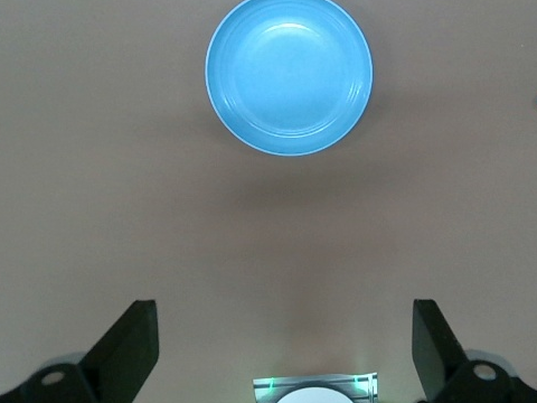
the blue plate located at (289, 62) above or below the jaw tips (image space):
above
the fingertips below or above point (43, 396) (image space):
above
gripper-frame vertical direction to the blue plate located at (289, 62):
up
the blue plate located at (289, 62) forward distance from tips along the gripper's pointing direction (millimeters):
373
